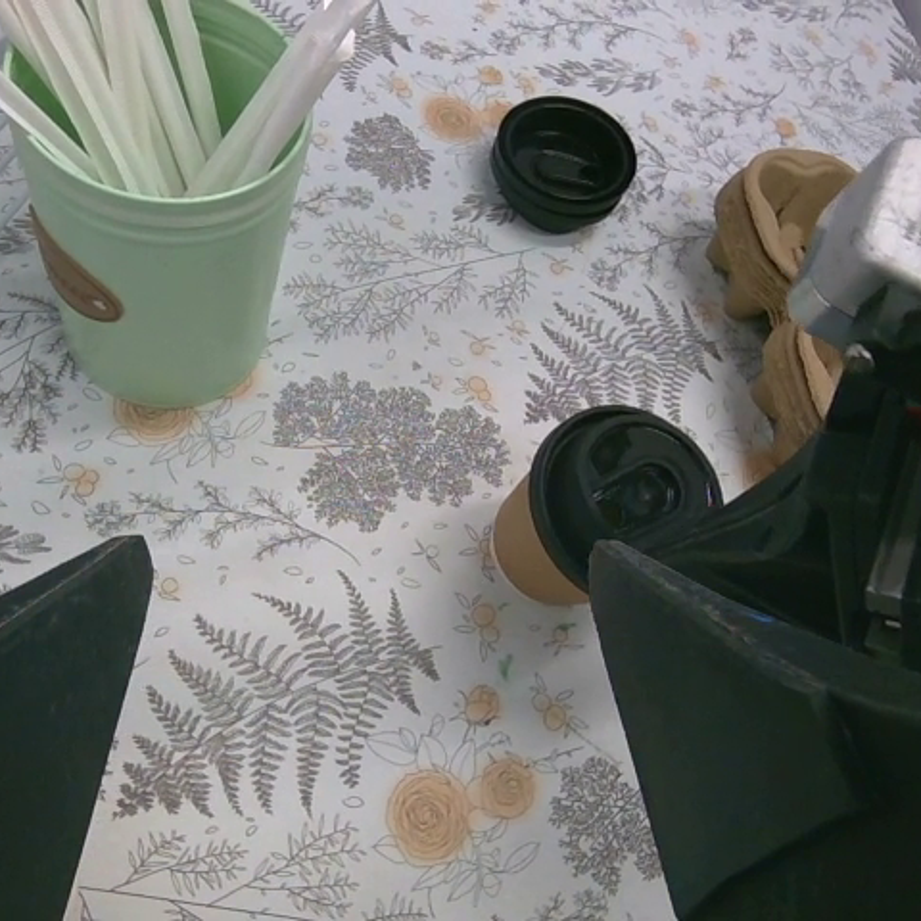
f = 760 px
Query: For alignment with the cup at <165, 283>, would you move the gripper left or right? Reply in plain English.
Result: Left for the cup at <165, 283>.
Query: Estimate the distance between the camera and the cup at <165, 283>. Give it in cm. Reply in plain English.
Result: It's roughly 28.5 cm from the lens.
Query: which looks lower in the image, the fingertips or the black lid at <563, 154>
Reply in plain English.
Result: In the image, the fingertips appear lower than the black lid at <563, 154>.
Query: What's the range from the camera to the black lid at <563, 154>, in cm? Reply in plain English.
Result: Its depth is about 49.2 cm.
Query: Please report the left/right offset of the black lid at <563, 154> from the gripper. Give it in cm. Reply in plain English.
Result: It's 12.3 cm right.
